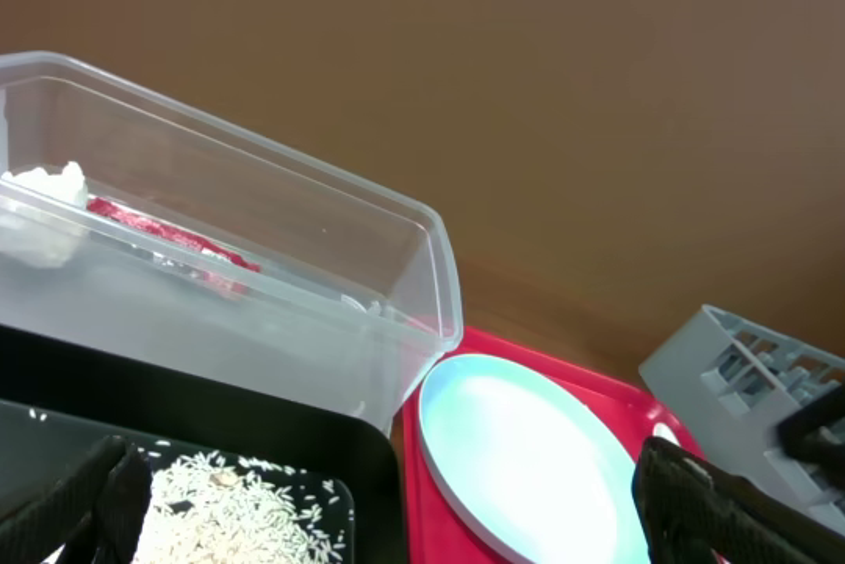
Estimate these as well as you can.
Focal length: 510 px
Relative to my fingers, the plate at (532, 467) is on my right.
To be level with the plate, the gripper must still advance 20 cm.
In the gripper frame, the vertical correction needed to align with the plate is 21 cm down.
